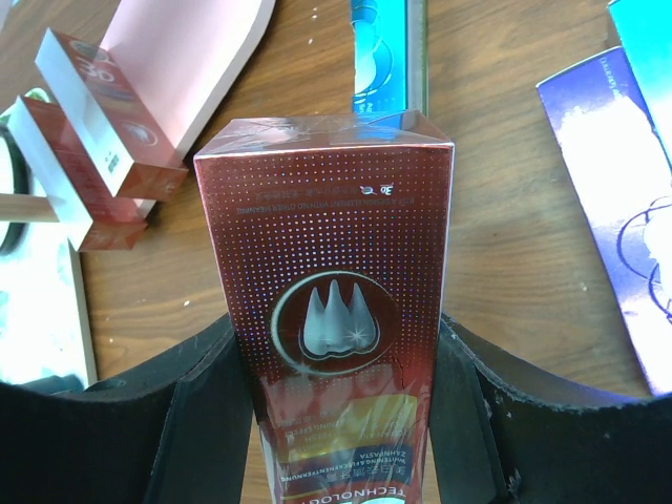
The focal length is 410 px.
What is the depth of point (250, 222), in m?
0.093
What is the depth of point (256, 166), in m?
0.087
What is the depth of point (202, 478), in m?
0.066
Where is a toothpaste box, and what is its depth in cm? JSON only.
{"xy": [326, 207], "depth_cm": 9.2}
